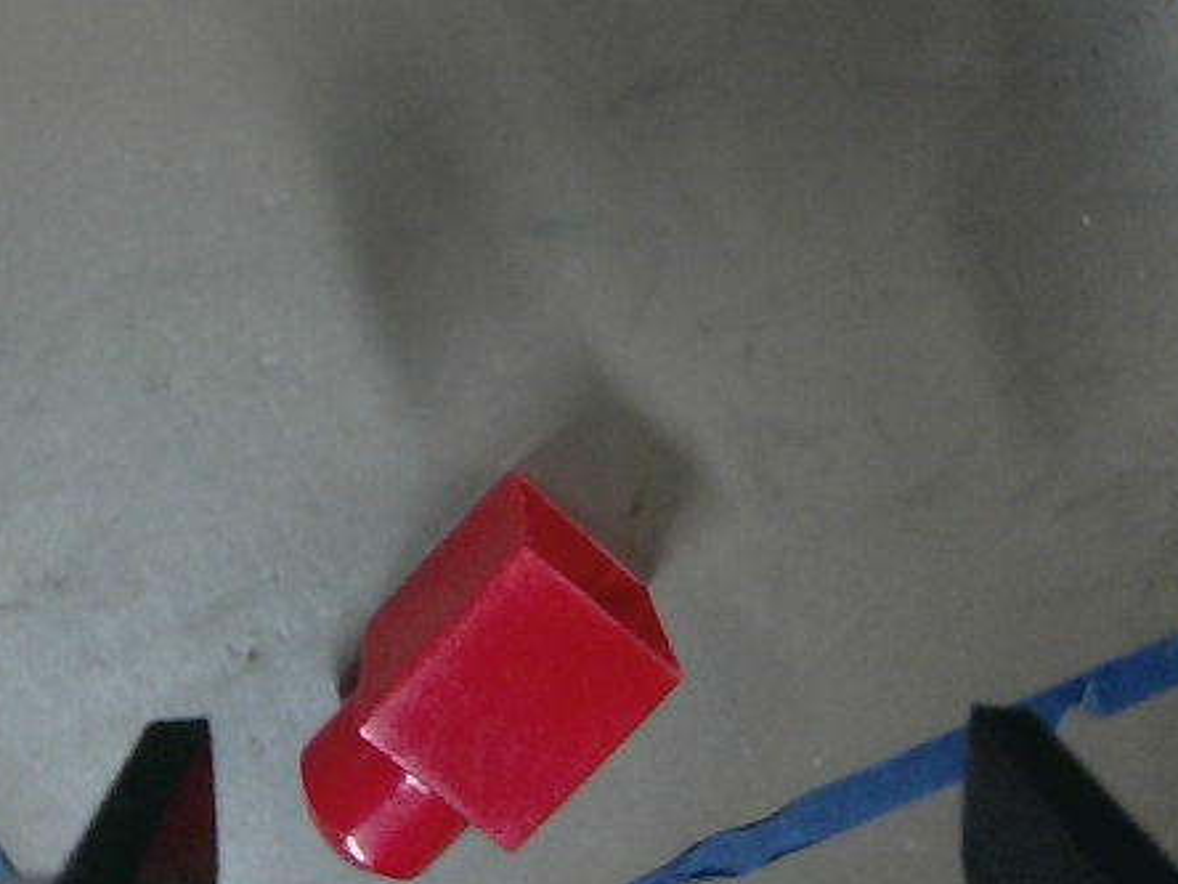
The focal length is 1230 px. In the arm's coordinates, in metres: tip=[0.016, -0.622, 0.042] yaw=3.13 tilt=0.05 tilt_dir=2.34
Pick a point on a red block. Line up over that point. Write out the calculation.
Red block: pixel (518, 659)
Going straight down, the gripper lands at: (572, 694)
Offset right in the image: about -0.008 m
Offset up in the image: about 0.006 m
Image right, in the arm's axes = (cos(yaw), sin(yaw)) = (cos(3.13), sin(3.13)) = (-1.000, 0.012)
Image up, in the arm's axes = (-sin(yaw), cos(yaw)) = (-0.012, -1.000)
Move = offset right * image right + offset up * image up = -0.008 * (-1.000, 0.012) + 0.006 * (-0.012, -1.000) = (0.008, -0.006) m
Target = tip + move = (0.016, -0.622) + (0.008, -0.006) = (0.024, -0.628) m
Length of the move = sqrt(0.008^2 + (-0.006)^2) = 0.010 m
Lined up already (within 0.02 m)? 0.010 < 0.02, so yes
